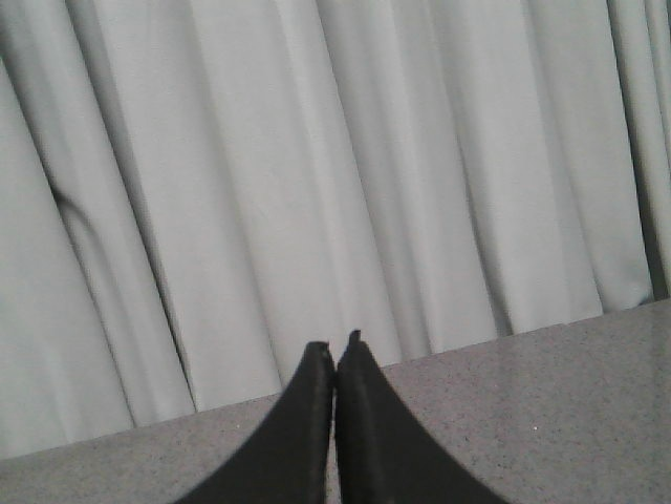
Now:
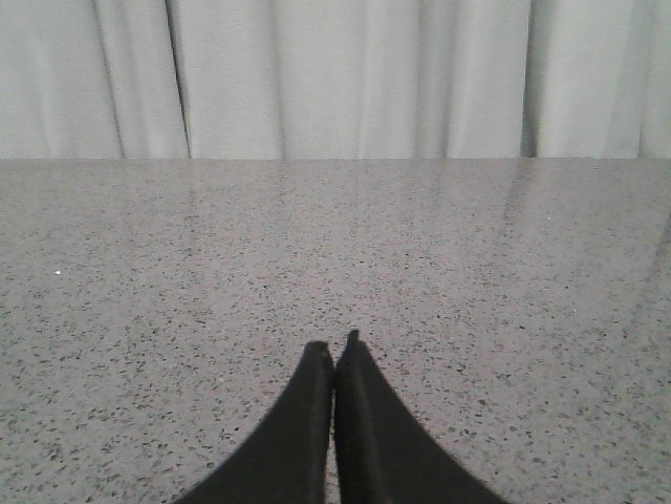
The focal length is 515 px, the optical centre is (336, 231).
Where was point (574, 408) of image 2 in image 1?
out of view
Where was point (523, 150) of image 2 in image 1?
[499, 326]
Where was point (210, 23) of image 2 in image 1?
[198, 294]
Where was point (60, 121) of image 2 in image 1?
[73, 408]
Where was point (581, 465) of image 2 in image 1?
out of view
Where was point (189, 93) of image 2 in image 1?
[187, 356]
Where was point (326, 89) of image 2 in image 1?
[309, 318]
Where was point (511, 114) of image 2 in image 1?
[478, 301]
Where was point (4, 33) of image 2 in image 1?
[16, 345]
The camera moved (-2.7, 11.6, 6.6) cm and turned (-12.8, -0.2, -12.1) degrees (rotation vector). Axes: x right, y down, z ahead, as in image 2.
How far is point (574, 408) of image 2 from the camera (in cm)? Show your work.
Match in image 1: out of view, so can't triangulate
Depth ≈ 23.5 cm
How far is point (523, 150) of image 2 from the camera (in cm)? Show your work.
Match in image 1: (499, 326)
Lens distortion: small
Without the rotation = (499, 326) rotated by (12.8, 0.2, 12.1) degrees = (486, 242)
Parallax in y = 242 - 150 = 92 px
Pixels from centre = 242 - 231 = 11 px
Depth = (focal length × move down - pixels from centre × move ahead) / parallax = (515 × 11.6 - 11 × 6.6) / 92 = (5974 - 72.6) / 92 = 5901.4 / 92 = 64.1 cm
